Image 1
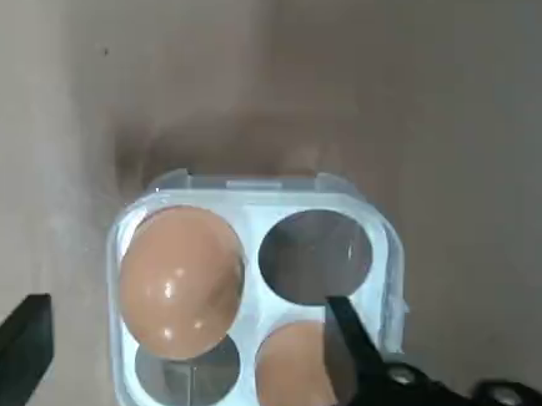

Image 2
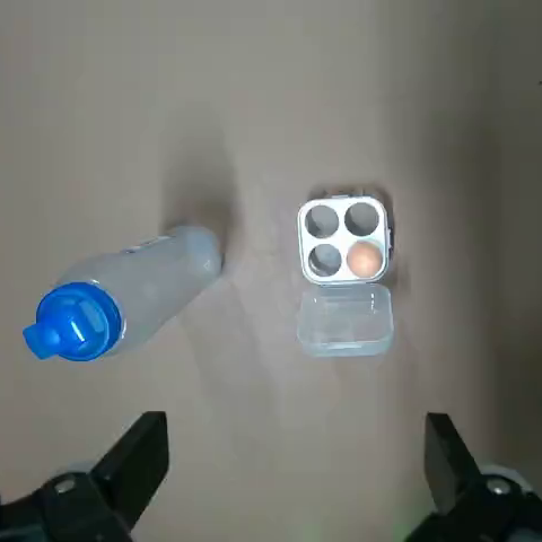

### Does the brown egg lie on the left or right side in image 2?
Right

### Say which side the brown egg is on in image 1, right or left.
Left

